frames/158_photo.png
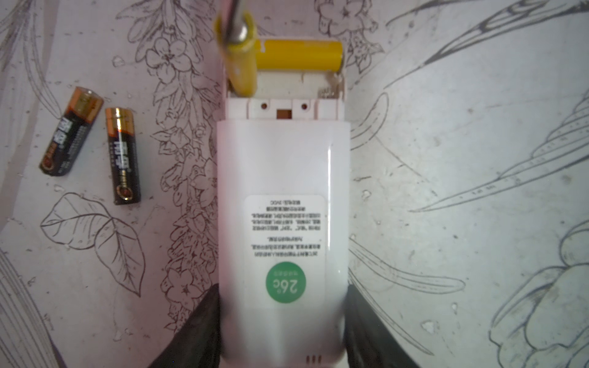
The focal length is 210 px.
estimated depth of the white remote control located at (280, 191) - 78 mm.
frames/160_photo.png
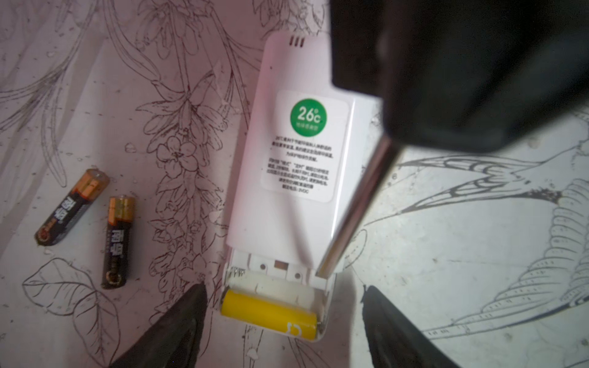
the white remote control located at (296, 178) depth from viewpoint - 93 mm.
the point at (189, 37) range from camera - 112 mm.
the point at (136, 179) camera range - 112 mm.
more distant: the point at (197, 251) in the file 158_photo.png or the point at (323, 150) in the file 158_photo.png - The point at (197, 251) in the file 158_photo.png.
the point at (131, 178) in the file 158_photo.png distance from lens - 100 mm.
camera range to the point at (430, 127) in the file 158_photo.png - 92 mm.
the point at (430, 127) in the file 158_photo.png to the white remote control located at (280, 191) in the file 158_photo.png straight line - 73 mm.
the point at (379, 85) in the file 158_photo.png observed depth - 93 mm.
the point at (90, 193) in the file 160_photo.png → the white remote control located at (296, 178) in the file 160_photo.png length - 106 mm.
